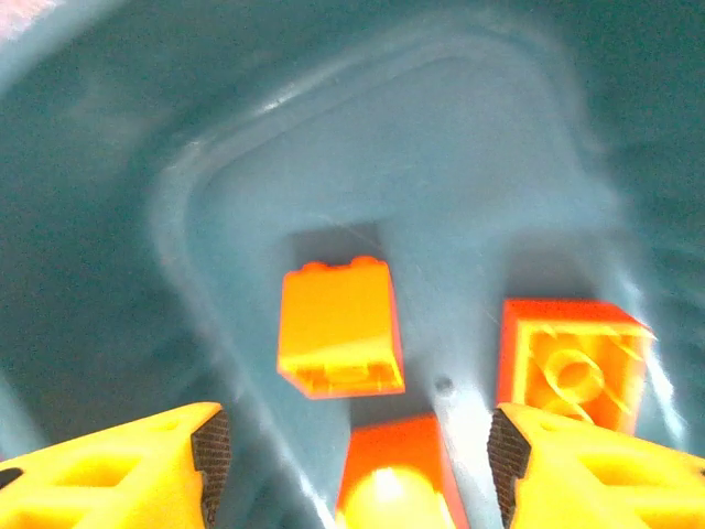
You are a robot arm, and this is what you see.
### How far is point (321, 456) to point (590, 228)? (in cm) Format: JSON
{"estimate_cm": 12.0}

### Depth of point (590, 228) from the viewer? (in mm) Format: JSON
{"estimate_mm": 127}

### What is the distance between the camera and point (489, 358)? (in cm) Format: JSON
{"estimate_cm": 14.2}

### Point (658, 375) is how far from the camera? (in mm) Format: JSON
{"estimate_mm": 135}

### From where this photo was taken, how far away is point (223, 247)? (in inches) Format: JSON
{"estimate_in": 5.6}

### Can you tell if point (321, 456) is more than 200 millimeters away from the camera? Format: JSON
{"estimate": false}

